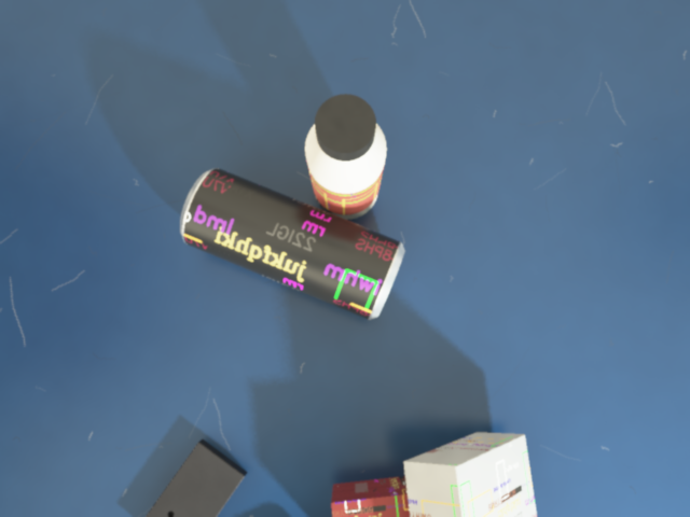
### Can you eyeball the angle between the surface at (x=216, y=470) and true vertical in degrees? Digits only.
90

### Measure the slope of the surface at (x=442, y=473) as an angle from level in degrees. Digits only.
43

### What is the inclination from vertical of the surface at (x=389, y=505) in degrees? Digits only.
90

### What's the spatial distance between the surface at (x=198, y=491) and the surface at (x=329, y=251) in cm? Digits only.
17.3

